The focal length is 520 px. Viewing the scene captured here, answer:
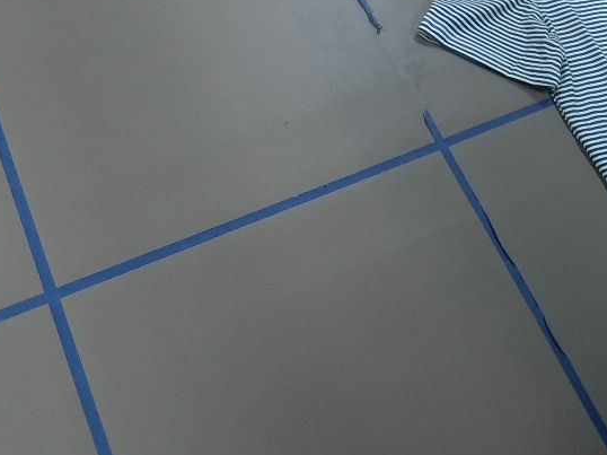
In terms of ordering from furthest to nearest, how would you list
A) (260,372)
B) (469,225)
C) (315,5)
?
1. (315,5)
2. (469,225)
3. (260,372)

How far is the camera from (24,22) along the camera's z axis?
0.520 m

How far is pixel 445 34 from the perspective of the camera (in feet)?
1.933

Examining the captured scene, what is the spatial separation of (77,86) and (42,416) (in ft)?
0.995

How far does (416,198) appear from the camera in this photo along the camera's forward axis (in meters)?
0.525

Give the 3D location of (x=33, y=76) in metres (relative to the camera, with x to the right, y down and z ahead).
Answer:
(-0.263, -0.147, 0.504)

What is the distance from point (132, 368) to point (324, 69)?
0.350m

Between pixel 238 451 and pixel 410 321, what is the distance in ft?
0.617

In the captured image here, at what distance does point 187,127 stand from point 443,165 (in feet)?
0.857

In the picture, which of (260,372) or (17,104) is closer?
(260,372)

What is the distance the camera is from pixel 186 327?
455 millimetres

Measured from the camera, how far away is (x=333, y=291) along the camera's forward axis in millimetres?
484

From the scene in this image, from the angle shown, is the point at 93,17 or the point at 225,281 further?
the point at 93,17

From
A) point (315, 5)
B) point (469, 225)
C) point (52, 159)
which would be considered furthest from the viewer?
point (315, 5)

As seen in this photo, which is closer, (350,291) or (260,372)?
(260,372)

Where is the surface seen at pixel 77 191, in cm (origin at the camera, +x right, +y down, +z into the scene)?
(-20.7, -3.3, 47.6)

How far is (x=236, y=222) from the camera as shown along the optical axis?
0.490 meters

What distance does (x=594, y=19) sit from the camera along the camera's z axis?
2.065 ft

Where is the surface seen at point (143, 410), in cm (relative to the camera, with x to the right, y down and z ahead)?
(-13.1, 15.0, 43.0)

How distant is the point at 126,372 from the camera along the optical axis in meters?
0.437

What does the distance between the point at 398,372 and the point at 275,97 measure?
292 mm

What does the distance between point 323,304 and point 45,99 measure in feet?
1.079

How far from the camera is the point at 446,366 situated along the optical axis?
1.570 feet
